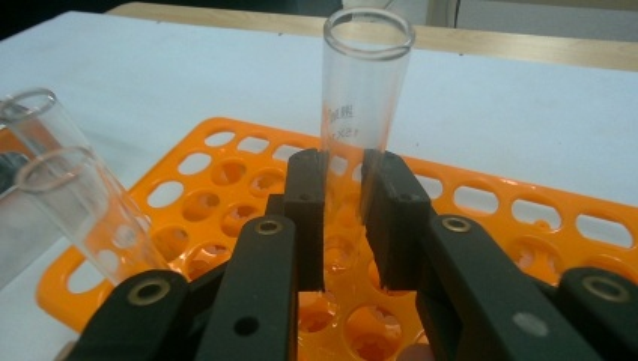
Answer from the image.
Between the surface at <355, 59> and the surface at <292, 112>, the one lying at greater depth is the surface at <292, 112>.
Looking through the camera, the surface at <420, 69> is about 0.30 m away.
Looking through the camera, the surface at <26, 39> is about 0.45 m away.
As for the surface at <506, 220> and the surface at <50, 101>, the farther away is the surface at <506, 220>.
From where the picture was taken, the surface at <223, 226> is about 0.14 m away.
